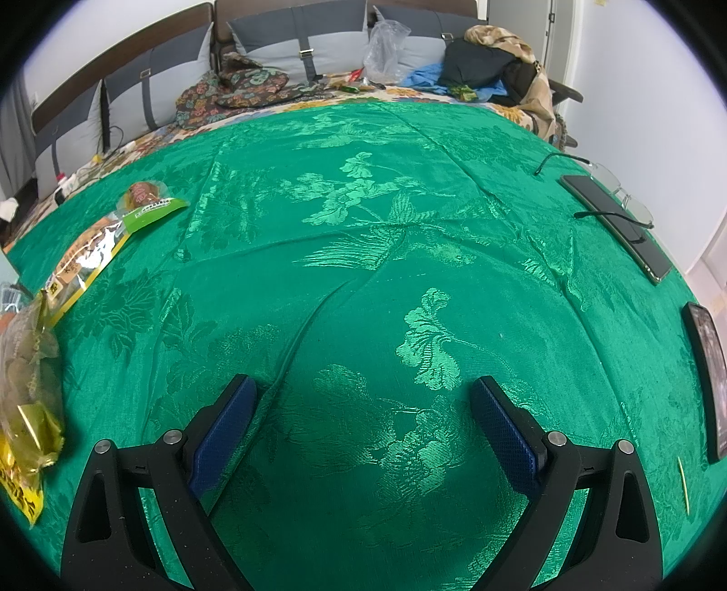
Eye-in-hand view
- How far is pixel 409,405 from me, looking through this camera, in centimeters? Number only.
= 10.9
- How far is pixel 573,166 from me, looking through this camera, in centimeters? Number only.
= 27.6
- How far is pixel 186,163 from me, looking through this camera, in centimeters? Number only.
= 27.7
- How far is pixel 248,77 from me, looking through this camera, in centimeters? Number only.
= 72.3
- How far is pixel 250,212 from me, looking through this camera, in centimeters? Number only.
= 19.4
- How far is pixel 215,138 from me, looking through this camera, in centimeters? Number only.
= 32.4
